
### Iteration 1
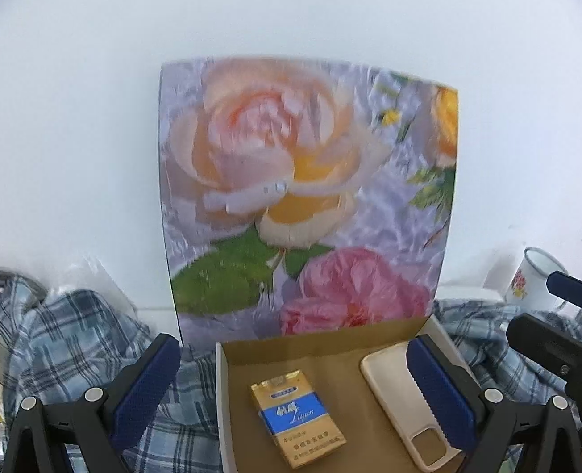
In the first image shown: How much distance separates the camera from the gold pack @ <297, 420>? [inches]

7.6 inches.


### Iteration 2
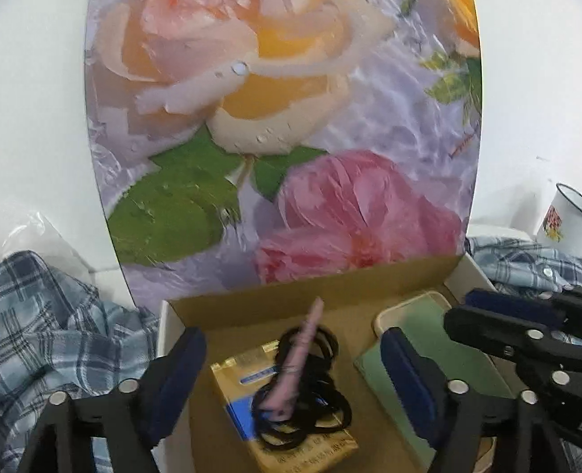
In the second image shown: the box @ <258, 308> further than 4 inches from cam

Yes.

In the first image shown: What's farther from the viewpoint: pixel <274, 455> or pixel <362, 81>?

Pixel <362, 81>.

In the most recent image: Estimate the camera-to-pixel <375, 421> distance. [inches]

5.5 inches.

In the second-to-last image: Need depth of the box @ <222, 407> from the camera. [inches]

7.2 inches.

